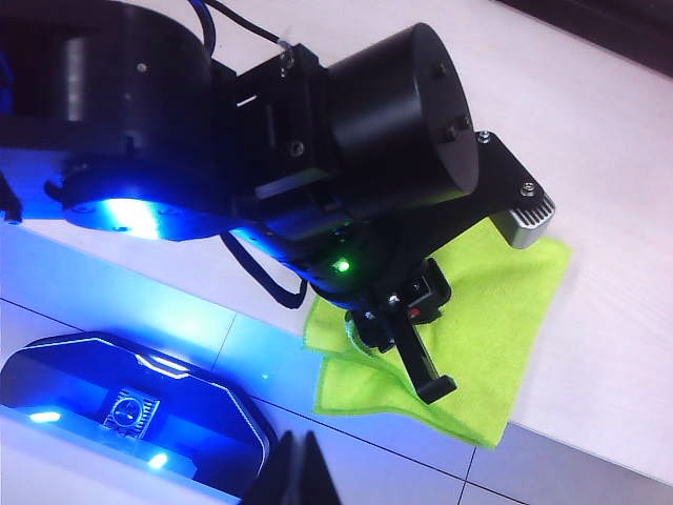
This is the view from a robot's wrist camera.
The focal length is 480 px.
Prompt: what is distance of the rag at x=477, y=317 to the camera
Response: Roughly 342 mm.

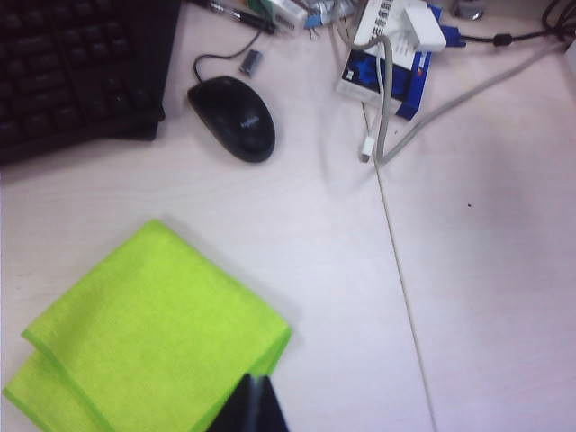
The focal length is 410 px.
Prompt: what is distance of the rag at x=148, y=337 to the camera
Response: Roughly 322 mm.

